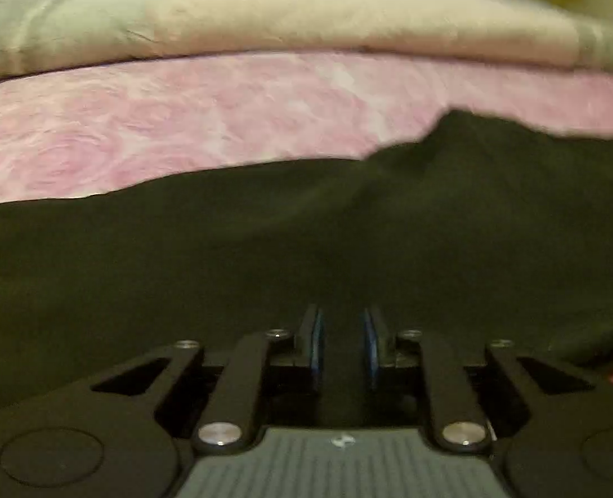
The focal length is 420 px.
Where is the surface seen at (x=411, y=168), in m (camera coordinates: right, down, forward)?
(0.072, -0.055, 0.276)

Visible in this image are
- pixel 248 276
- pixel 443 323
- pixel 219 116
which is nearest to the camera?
pixel 443 323

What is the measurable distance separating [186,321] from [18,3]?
89.5cm

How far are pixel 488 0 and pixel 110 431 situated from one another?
1.024m

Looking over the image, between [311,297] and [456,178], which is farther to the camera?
[456,178]

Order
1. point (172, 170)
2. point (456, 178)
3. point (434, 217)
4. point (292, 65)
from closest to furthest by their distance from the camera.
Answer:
point (434, 217) → point (456, 178) → point (172, 170) → point (292, 65)

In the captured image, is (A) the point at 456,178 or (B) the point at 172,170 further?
(B) the point at 172,170

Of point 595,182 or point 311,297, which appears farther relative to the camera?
point 595,182

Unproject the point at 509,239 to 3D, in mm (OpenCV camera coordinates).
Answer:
(116, -4, 217)

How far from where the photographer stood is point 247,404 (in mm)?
72

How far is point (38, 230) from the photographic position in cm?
22.8

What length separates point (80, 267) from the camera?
202 mm

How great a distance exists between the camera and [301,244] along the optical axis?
8.48 inches

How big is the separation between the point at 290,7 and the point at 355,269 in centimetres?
58.6

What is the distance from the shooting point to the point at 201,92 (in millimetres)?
483

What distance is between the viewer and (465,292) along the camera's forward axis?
0.192 meters

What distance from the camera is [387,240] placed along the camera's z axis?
21.9cm

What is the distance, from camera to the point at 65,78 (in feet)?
1.805

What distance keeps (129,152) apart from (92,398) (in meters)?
0.331

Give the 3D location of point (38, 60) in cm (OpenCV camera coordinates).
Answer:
(-49.0, -31.8, 56.7)

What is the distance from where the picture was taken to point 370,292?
0.632ft

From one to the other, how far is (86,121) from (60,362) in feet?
1.150
